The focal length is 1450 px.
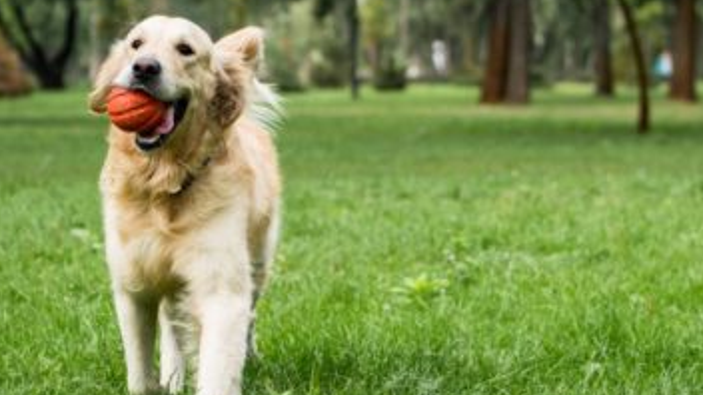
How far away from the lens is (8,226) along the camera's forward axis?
36.9 ft

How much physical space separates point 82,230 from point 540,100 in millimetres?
39078

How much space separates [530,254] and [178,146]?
185 inches

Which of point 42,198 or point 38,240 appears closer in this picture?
point 38,240

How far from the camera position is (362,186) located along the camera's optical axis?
15189 mm

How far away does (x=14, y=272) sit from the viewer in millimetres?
8840

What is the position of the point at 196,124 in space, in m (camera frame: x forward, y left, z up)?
(5.30, 0.56, 0.27)

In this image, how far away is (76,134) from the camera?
91.5 ft

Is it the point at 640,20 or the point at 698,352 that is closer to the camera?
the point at 698,352

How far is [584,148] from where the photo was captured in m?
22.4

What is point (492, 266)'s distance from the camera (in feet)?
29.5

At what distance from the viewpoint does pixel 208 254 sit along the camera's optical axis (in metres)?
5.20

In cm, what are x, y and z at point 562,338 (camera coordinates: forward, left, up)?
(643, -93, -62)

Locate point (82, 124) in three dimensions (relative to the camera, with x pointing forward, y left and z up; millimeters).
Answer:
(32300, 5970, 1626)

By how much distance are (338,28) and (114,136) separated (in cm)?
7200

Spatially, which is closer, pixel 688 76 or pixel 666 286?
pixel 666 286

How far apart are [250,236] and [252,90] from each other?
0.61 meters

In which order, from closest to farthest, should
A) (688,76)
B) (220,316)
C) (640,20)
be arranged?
(220,316)
(688,76)
(640,20)

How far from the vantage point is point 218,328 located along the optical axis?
16.6 ft

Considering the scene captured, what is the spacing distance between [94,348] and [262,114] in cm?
129

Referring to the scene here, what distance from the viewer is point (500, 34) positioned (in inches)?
1806

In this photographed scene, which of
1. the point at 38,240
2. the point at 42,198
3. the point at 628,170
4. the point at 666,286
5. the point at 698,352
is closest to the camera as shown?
the point at 698,352

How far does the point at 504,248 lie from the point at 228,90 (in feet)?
16.0
